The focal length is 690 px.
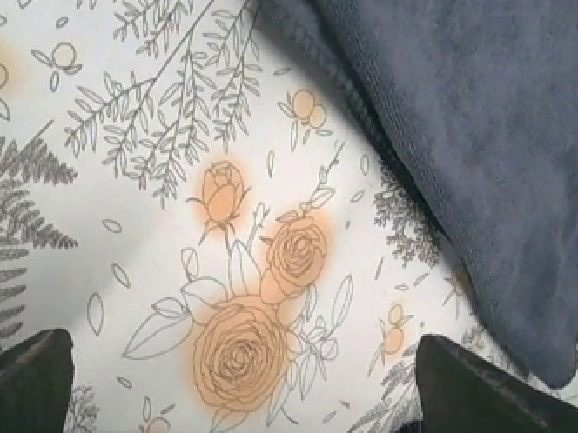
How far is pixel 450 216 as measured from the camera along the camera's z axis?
0.891ft

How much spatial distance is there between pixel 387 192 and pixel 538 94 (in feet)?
0.294

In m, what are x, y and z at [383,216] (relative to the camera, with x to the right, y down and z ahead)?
(0.037, 0.000, 0.271)

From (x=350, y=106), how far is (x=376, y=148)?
0.021 metres

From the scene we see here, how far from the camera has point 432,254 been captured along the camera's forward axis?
29.2 centimetres

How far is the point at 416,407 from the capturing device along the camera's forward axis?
29.7 centimetres

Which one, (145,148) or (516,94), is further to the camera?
(516,94)

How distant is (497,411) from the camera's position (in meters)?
0.102

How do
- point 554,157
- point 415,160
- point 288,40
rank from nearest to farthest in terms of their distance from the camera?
point 288,40
point 415,160
point 554,157

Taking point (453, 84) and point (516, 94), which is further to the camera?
point (516, 94)

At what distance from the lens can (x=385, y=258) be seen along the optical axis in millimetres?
273

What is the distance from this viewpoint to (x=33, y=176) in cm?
18.1

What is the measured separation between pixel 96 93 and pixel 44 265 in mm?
50

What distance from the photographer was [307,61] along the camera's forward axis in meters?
0.238

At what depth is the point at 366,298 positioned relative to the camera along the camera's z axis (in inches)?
10.58

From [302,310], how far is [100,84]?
0.108 m

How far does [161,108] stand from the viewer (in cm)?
20.4

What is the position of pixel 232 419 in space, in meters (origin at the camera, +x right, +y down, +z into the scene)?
(-0.020, 0.071, 0.232)

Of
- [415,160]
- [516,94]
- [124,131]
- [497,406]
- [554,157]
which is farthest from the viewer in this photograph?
[554,157]

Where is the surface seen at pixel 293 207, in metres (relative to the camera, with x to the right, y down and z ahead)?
(0.001, -0.003, 0.240)

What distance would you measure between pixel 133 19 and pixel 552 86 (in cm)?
19.9
